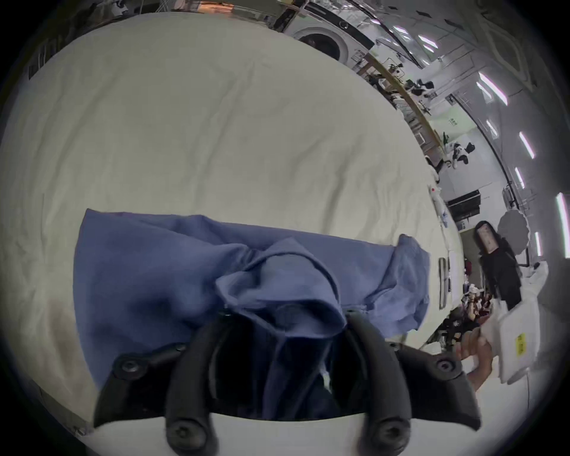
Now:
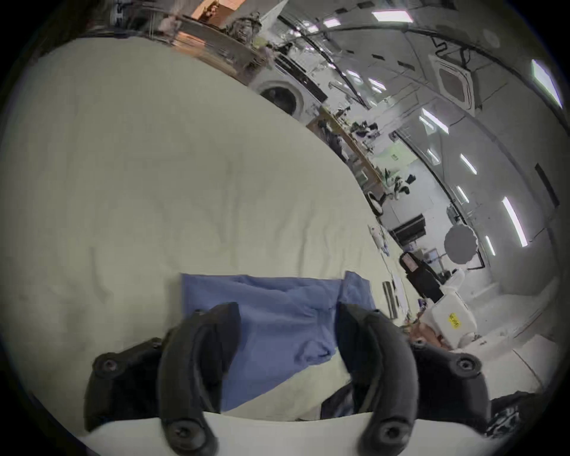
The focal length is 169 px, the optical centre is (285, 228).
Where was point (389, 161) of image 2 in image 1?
[447, 125]
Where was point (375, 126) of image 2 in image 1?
[431, 85]
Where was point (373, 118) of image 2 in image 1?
[428, 77]
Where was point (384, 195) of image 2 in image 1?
[441, 162]
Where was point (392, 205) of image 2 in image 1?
[449, 175]
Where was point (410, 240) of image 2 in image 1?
[463, 216]
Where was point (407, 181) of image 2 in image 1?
[466, 149]
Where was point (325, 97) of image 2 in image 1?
[371, 44]
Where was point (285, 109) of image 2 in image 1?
[327, 56]
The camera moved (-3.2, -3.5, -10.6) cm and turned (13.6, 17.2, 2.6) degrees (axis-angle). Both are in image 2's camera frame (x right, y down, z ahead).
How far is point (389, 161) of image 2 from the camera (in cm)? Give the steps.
In image 1: (447, 125)
Lens distortion: too large to triangulate
Depth ~ 434.8 cm
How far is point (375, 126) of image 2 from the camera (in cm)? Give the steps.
In image 1: (431, 85)
Lens distortion: too large to triangulate
Depth ~ 346.5 cm
